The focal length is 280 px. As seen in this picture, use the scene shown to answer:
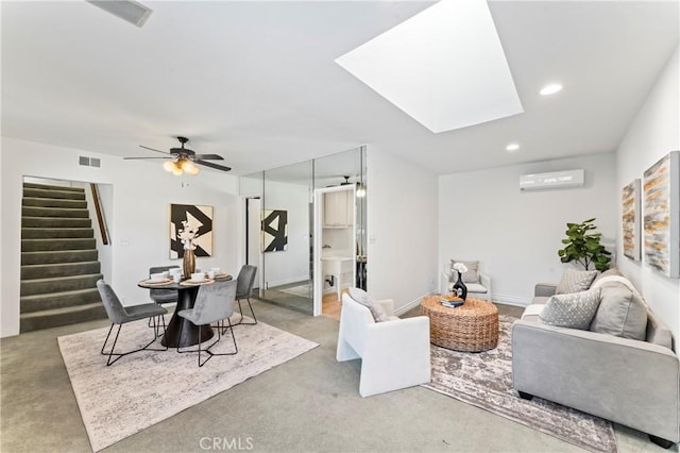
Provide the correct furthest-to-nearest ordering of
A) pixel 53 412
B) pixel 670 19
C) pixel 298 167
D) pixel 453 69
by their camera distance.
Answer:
pixel 298 167
pixel 453 69
pixel 53 412
pixel 670 19

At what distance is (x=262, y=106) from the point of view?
2.78 meters

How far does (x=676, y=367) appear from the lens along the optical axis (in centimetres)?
174

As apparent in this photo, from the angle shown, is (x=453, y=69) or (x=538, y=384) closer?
(x=538, y=384)

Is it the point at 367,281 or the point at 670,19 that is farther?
the point at 367,281

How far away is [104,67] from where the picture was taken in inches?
82.6

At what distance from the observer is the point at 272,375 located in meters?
2.67

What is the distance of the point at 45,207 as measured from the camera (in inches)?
216

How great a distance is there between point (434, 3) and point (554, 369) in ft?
8.50

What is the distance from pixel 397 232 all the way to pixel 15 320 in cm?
541

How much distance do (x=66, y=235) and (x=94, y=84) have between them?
4.44 m

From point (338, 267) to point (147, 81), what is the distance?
13.2 feet

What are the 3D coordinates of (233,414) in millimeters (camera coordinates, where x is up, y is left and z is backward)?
(-1422, 810, -2131)

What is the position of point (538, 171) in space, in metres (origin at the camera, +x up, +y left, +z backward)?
(0.97, -3.51, -4.98)

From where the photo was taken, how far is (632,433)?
1.93m

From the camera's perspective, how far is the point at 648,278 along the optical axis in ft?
8.21

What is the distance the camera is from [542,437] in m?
1.88

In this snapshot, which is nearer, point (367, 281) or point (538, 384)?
point (538, 384)

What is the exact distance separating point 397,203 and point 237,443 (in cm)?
368

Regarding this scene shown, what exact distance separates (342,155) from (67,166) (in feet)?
13.4

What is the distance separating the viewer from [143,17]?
1582mm

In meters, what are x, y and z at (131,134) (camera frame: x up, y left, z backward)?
(1.16, 2.64, -3.55)

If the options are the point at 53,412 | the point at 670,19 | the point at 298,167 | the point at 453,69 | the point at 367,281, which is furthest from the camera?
the point at 298,167
